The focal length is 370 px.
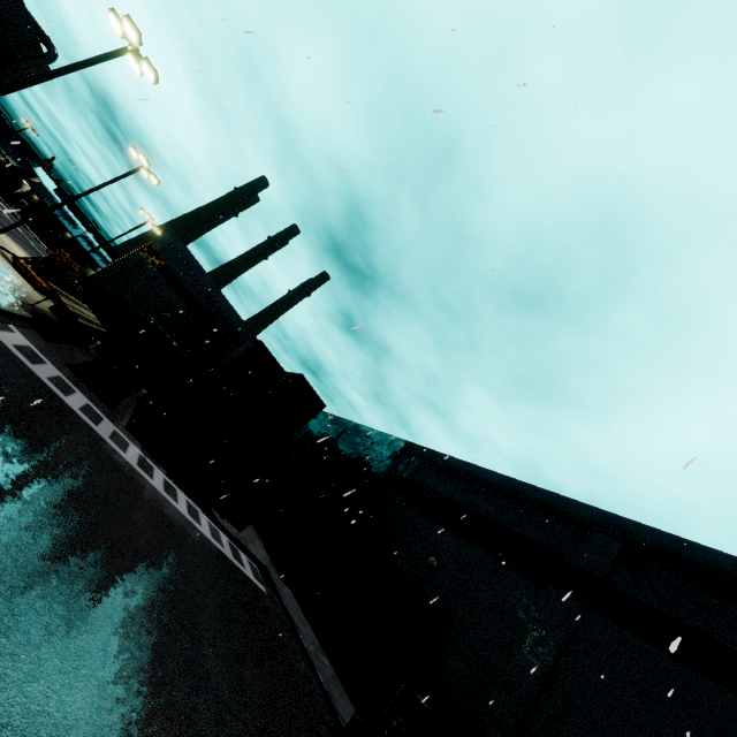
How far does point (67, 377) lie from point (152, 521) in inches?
324

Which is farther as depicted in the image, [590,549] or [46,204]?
[46,204]

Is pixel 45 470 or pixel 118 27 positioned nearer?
pixel 45 470

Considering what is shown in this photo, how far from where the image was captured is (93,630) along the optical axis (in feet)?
18.0

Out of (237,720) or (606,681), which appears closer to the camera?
(237,720)

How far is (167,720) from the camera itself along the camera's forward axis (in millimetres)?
5383

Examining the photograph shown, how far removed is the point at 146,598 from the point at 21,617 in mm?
3209

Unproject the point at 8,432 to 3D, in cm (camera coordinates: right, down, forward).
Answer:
(-752, 134, 770)

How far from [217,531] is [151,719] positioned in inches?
491

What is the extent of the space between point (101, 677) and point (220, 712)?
2.79 metres

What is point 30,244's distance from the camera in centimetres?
4872

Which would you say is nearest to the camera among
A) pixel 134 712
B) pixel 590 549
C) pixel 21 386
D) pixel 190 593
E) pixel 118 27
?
pixel 134 712

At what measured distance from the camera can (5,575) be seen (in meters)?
4.87

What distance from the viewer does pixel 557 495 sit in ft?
50.4

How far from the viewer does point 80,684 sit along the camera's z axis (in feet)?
15.0

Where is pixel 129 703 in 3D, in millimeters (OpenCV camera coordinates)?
(-3260, 4564, 5027)

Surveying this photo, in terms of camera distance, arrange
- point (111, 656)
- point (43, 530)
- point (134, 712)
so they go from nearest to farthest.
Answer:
point (134, 712), point (111, 656), point (43, 530)

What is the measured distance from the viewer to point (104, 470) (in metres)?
10.6

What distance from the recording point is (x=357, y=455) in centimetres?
2766

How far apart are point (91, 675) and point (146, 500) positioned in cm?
781

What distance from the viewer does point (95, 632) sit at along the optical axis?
547cm

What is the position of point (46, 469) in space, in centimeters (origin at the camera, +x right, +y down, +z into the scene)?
(-689, 216, 789)

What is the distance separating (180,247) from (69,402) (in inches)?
1051
